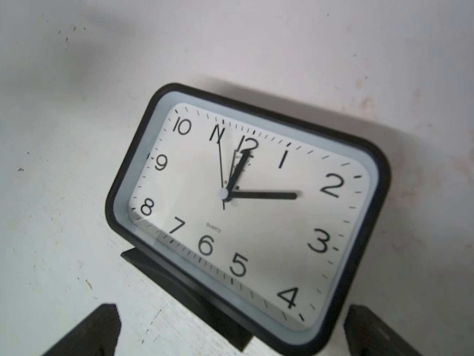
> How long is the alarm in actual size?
5.8 inches
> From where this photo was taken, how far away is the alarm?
5.2 inches
